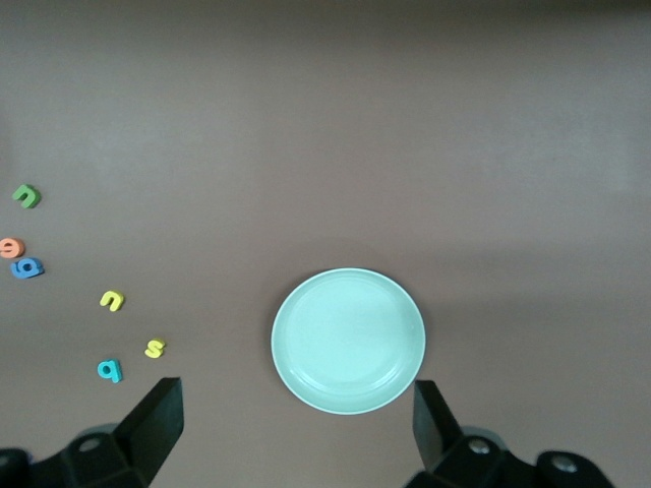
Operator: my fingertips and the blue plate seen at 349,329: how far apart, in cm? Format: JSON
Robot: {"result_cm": 36.9}
